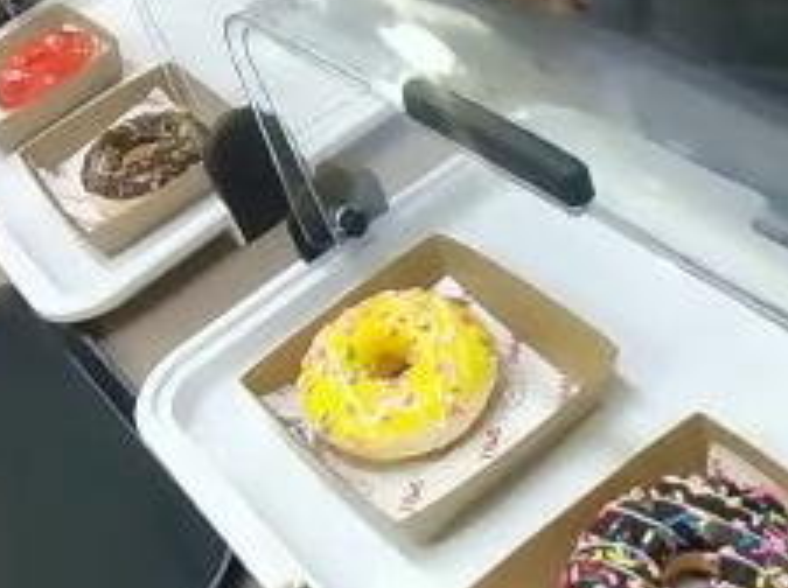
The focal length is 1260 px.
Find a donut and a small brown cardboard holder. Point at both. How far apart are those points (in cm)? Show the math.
Donut: pixel (401, 372), depth ≈ 59.6 cm
Small brown cardboard holder: pixel (565, 344), depth ≈ 57.0 cm
Gap in the image plane ≈ 7.5 cm
Depth gap = 59.6 − 57.0 = 2.6 cm
Straight-line distance = √(gap in the image plane² + depth gap²) = √(7.5² + 2.6²) = 7.9 cm
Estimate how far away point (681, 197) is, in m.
0.381
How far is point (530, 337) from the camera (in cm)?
59.1
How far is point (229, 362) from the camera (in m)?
0.655
